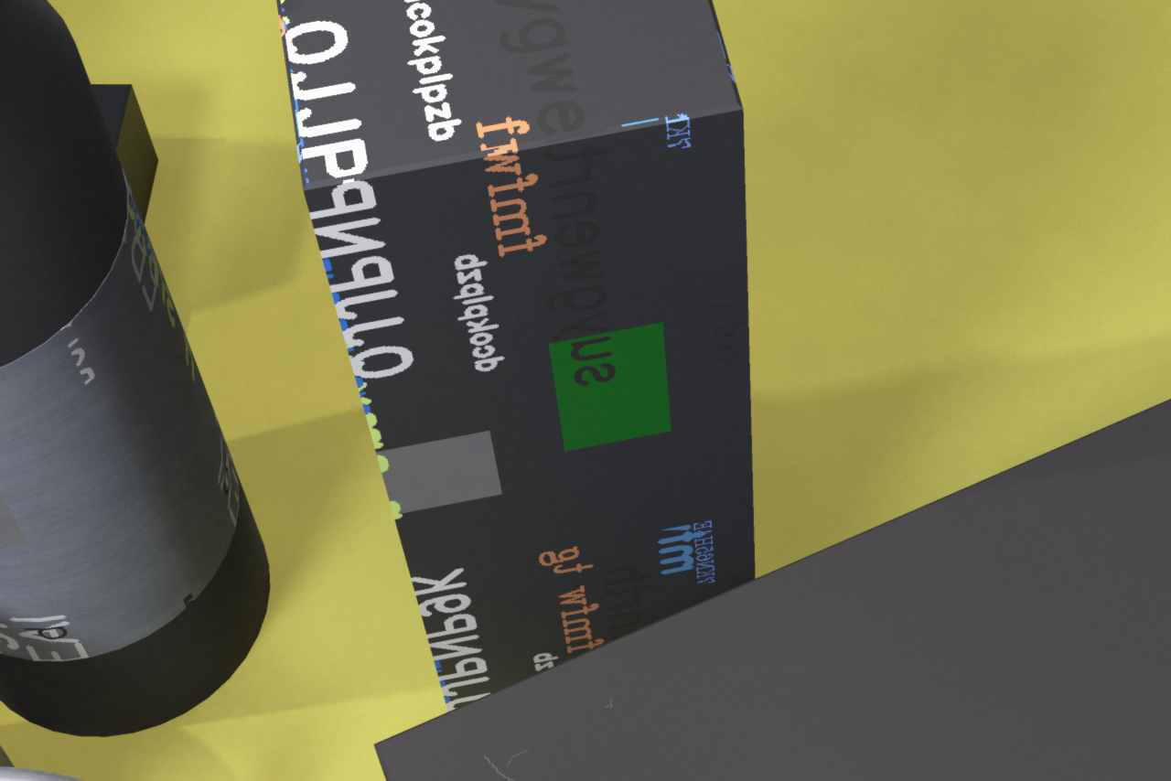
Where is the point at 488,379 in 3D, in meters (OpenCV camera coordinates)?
(-0.018, -0.002, 0.437)

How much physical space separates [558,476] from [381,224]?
0.304 ft

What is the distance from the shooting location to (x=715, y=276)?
42.3cm

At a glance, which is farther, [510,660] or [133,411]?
[510,660]

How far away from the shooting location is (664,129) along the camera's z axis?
1.268 ft

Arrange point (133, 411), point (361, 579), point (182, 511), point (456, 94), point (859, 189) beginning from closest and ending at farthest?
point (456, 94)
point (133, 411)
point (182, 511)
point (361, 579)
point (859, 189)

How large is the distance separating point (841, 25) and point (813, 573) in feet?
0.768

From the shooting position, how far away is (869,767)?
1.504 feet

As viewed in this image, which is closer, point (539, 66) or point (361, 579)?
point (539, 66)

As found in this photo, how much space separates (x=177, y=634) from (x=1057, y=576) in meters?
0.199

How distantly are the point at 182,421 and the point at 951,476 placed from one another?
19.7 centimetres

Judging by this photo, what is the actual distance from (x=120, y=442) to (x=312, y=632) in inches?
4.37

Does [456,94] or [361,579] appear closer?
[456,94]

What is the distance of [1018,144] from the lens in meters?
0.638

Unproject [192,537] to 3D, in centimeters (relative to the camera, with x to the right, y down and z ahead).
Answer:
(-8.7, 3.3, 51.8)

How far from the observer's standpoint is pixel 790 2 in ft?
2.210

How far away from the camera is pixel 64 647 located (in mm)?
520

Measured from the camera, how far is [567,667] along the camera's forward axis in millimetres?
476

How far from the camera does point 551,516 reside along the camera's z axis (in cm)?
48.1

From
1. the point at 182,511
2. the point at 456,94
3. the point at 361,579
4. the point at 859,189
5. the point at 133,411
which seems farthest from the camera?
the point at 859,189

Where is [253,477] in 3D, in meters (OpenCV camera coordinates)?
(-0.085, 0.022, 0.597)

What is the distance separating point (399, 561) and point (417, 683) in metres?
0.034

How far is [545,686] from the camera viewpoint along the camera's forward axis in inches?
18.64
